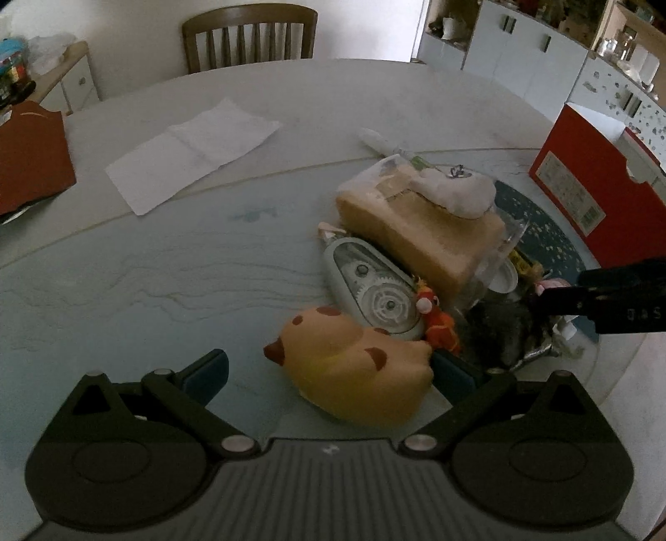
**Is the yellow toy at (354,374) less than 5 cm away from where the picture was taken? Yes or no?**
No

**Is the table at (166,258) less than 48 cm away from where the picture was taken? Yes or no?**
Yes

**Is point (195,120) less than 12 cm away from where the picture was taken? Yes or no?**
No

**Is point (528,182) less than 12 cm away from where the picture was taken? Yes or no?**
No

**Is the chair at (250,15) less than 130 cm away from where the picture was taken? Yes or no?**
Yes

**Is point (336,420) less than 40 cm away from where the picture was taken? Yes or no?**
Yes

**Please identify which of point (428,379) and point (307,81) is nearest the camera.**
Looks like point (428,379).

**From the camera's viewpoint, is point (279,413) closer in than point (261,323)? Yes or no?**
Yes

